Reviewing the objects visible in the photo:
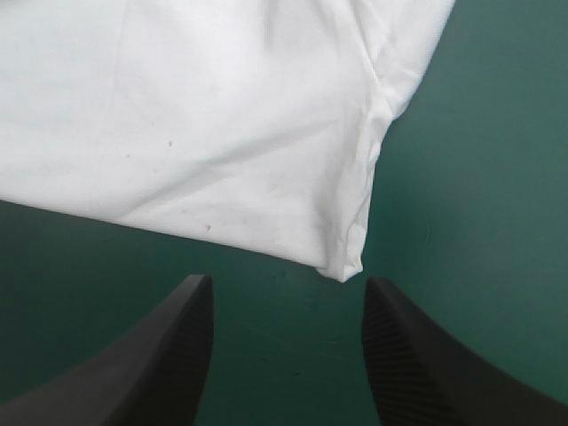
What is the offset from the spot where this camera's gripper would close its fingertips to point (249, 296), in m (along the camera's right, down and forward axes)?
(-0.020, 0.025, 0.119)

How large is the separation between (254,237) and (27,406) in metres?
0.175

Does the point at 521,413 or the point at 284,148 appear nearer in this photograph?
the point at 521,413

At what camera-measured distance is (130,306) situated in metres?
0.256

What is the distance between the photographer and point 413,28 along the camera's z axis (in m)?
0.208

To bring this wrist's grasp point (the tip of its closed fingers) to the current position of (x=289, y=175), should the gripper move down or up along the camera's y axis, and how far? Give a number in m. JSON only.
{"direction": "up", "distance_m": 0.041}

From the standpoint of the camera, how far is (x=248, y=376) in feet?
0.806

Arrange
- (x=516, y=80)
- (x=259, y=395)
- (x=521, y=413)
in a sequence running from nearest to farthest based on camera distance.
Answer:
(x=521, y=413)
(x=516, y=80)
(x=259, y=395)

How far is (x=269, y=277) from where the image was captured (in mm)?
237

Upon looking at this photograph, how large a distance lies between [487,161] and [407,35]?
0.070m

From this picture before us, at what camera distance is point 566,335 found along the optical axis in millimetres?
210

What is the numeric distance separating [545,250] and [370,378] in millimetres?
140

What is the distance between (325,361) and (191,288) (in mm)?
152

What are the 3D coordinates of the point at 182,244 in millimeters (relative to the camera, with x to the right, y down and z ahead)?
(-56, 29, 246)

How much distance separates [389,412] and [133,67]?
0.210 m

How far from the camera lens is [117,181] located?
24.7cm

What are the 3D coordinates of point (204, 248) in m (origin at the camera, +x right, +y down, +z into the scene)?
(-0.044, 0.031, 0.243)

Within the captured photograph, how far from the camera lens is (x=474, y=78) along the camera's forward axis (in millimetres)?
206

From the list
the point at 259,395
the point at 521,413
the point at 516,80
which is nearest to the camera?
the point at 521,413

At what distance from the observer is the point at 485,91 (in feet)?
0.674

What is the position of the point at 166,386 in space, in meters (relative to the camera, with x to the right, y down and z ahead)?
(-0.021, 0.036, 0.081)

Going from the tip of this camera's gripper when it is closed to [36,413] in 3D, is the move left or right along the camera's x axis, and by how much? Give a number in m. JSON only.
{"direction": "left", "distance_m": 0.035}

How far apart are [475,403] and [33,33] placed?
0.903 ft

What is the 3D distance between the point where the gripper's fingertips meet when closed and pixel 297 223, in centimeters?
10.9

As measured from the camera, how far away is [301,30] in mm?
219

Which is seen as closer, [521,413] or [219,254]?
[521,413]

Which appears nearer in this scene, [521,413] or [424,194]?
[521,413]
